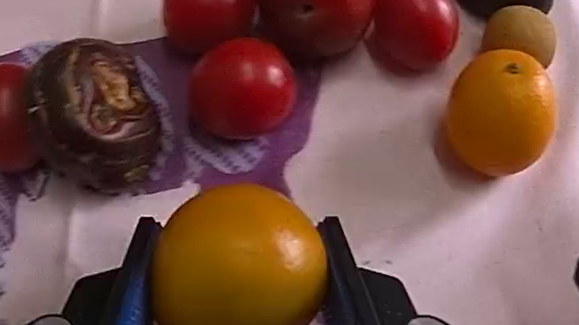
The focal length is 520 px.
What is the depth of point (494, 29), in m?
0.163
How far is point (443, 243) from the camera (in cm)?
13.9
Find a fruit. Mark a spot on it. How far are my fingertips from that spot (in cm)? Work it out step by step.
Where the fingertips would meet: pixel (236, 241), depth ≈ 13.1 cm
Fruit: pixel (238, 274), depth ≈ 9.3 cm
Forward = object depth - fingertip depth = 9.3 - 13.1 = -3.8 cm
Right of the fingertips ≈ 0.1 cm
Down from the fingertips ≈ -0.4 cm
Total distance = √(forward² + right² + down²) = √((-3.8)² + 0.1² + (-0.4)²) = 3.8 cm
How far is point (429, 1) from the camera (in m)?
0.155
